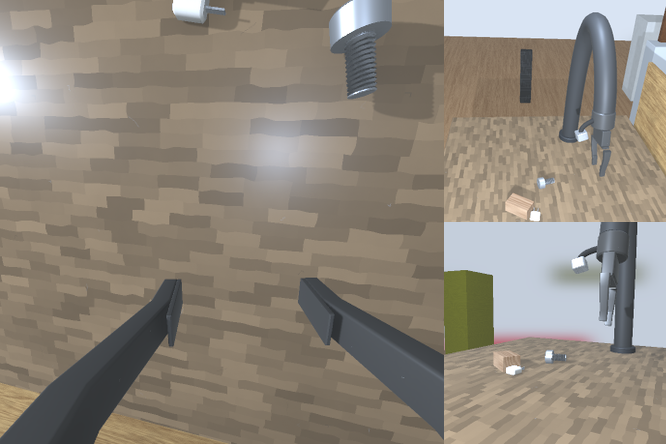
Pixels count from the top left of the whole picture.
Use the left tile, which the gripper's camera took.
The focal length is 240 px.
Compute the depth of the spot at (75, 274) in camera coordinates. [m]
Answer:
0.294m
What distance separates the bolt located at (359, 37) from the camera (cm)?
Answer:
18.1cm
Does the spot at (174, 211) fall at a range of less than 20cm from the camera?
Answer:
Nope
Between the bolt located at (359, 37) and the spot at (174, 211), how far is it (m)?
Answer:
0.205m
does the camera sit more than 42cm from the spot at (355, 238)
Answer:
Nope
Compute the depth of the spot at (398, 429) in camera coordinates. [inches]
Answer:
10.5in
